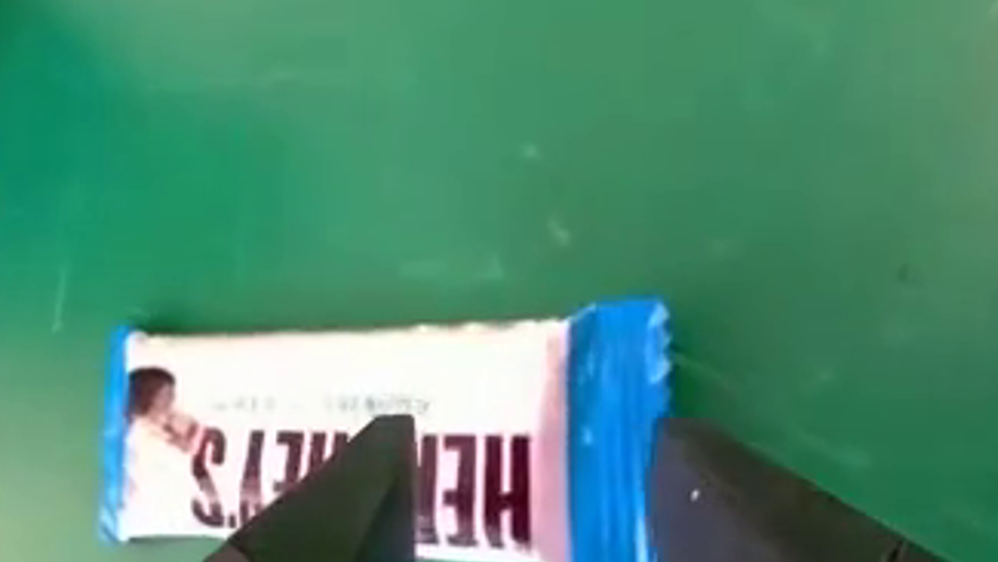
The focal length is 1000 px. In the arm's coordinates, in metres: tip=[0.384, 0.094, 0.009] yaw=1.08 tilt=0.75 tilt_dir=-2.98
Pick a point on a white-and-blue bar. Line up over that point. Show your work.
White-and-blue bar: at (480, 406)
Spot straight below the gripper: (570, 466)
Offset right in the image ≈ -0.010 m
Offset up in the image ≈ 0.007 m
Image right, in the arm's axes = (cos(yaw), sin(yaw)) = (cos(1.08), sin(1.08)) = (0.471, 0.882)
Image up, in the arm's axes = (-sin(yaw), cos(yaw)) = (-0.882, 0.471)
Move = offset right × image right + offset up × image up = -0.010 × (0.471, 0.882) + 0.007 × (-0.882, 0.471) = (-0.011, -0.006) m
New position = tip + move = (0.384, 0.094) + (-0.011, -0.006) = (0.373, 0.088) m
Length of the move = √((-0.011)² + (-0.006)²) = 0.013 m
Lined up to begin with (within 0.02 m)? 0.013 < 0.02, so yes
